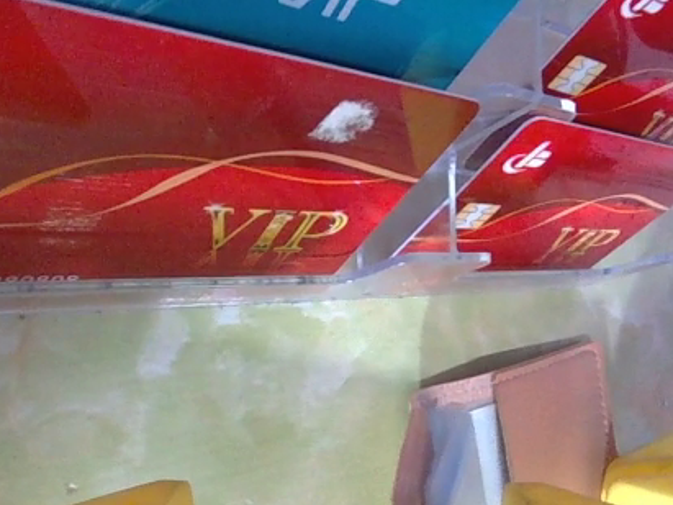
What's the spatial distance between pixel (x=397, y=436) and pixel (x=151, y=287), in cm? Around 7.1 centimeters.
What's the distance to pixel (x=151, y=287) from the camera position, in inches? It's 4.5 inches away.
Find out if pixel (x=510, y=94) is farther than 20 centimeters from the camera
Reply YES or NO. NO
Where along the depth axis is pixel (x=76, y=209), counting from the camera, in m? Around 0.088 meters.
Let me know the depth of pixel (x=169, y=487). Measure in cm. 8.5 centimeters.
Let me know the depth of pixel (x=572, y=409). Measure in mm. Roughly 192 millimeters from the viewpoint.
